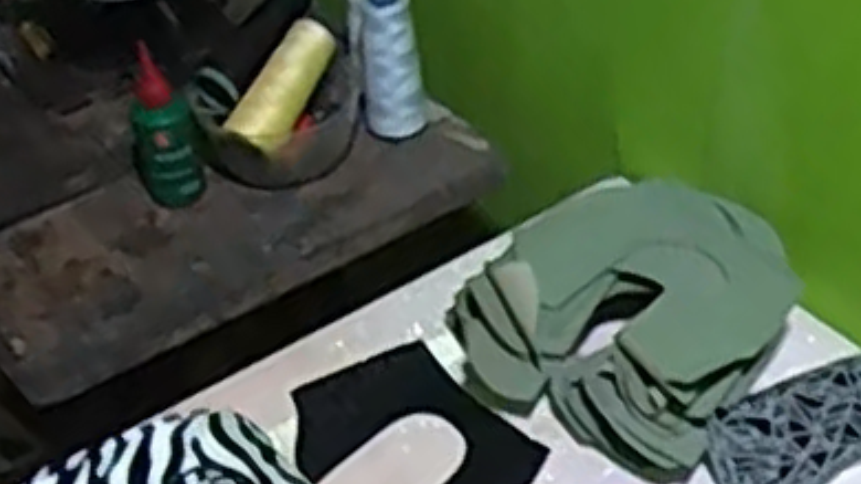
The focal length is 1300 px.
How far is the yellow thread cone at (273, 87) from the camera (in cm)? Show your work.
Endpoints: (328, 28), (245, 144)
Physical size ≈ 10.3 cm
Apparent size = √((328 - 245)² + (144 - 28)²) = 143 px
Distance = focal length × physical size / apparent size = 1300 × 10.3 / 143 = 93.6 cm
